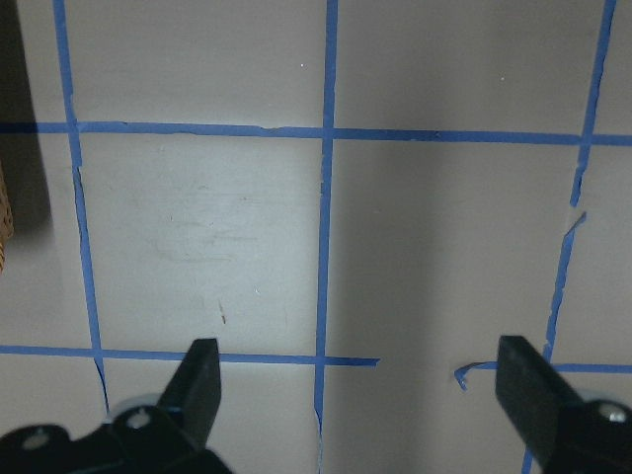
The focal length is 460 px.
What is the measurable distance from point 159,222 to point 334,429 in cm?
29.6

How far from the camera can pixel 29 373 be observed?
50.8cm

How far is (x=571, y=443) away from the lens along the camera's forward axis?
0.088 m

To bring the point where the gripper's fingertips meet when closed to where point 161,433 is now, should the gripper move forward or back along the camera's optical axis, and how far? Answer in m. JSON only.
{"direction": "back", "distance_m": 0.065}

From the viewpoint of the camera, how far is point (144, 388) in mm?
511

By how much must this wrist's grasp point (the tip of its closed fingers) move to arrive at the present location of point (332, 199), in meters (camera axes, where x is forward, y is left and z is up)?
(0.290, 0.004, 0.073)

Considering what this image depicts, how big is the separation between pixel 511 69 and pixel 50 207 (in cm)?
45.7

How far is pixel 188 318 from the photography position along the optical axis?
487 millimetres

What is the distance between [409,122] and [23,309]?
1.449ft

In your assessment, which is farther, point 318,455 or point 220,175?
point 318,455

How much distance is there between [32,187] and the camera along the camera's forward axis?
1.481ft

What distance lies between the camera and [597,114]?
0.422 metres

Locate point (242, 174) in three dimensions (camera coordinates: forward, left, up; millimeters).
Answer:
(444, 79, 59)

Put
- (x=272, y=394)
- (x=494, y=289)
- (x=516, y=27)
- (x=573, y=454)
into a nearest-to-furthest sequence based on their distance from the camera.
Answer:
(x=573, y=454)
(x=516, y=27)
(x=494, y=289)
(x=272, y=394)

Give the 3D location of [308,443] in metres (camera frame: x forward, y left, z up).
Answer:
(0.527, 0.018, -0.238)

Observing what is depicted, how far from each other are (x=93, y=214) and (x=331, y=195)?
0.237 metres

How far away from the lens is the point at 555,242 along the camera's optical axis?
1.495 feet

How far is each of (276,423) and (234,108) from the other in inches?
13.51

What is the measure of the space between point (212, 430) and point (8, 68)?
42.1 cm

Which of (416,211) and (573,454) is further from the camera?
(416,211)

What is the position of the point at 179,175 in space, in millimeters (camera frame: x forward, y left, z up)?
(446, 140, 58)

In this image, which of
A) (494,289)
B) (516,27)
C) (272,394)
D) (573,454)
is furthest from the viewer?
(272,394)

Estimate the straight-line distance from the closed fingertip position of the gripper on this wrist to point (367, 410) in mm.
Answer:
388

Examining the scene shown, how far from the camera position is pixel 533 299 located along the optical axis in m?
0.472

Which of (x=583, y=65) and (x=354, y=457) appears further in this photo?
(x=354, y=457)

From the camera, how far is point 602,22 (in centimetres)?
40.0

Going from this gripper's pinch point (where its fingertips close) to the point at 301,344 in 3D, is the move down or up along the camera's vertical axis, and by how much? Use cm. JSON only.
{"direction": "down", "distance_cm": 7.7}
